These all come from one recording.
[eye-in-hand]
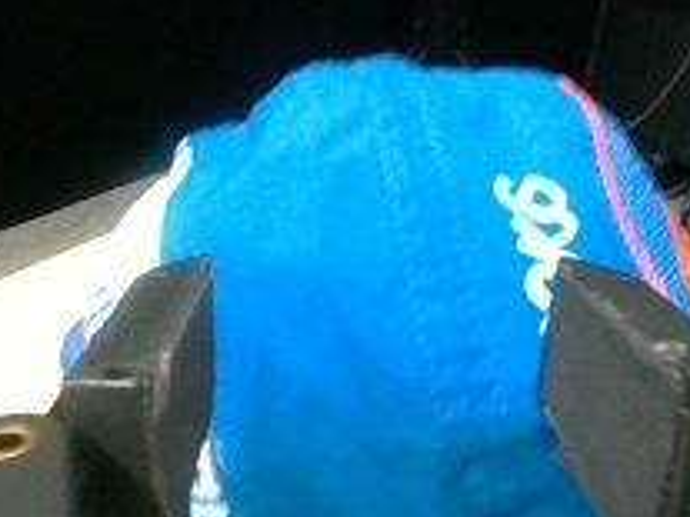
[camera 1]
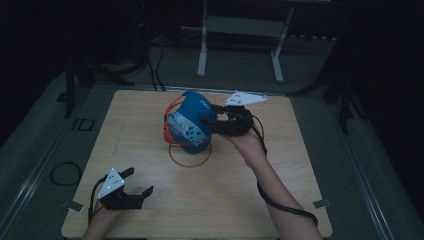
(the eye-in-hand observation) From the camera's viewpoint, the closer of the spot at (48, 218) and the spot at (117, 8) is the spot at (117, 8).
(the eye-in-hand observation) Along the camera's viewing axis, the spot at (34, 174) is 4.1 ft out.
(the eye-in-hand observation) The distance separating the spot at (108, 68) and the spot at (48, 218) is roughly 1.1 ft.
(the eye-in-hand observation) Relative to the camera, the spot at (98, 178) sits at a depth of 4.3 ft.
